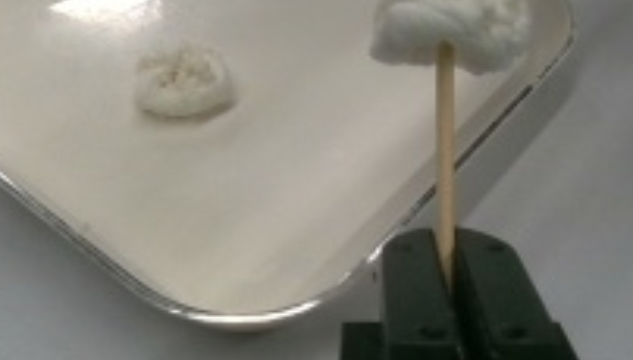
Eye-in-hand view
Operator: Tell me if the surface at (224,267) is nearer to the camera than 9 centimeters.
Robot: no
Operator: Distance of the metal tray at pixel (23,195) from camera < 20 centimeters?
Robot: yes
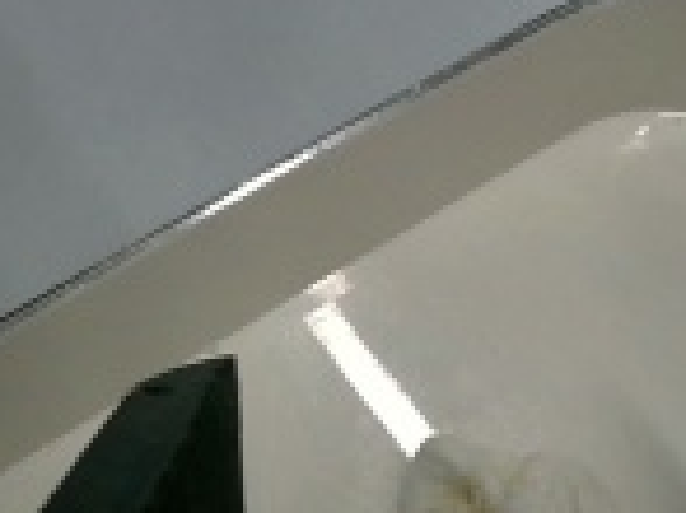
Operator: Tell me if the surface at (445,431) is nearer to the camera than 20 centimeters.
Robot: yes
Operator: Distance of the surface at (487,39) from camera < 40 centimeters?
Robot: yes
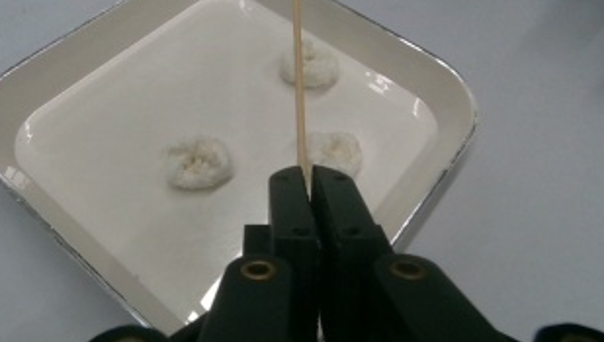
Operator: Tell me if the square white tray at pixel (24,90) is nearer to the camera than 40 centimeters.
Robot: yes
Operator: Distance of the surface at (88,133) from camera < 40 centimeters?
Robot: yes
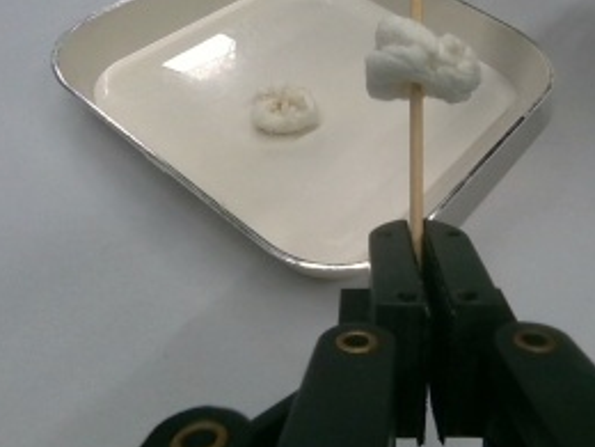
Operator: Tell me if the surface at (369,186) is nearer to the camera than 42 centimeters.
Robot: yes
Operator: Distance of the surface at (271,400) from camera < 6 centimeters?
Robot: no
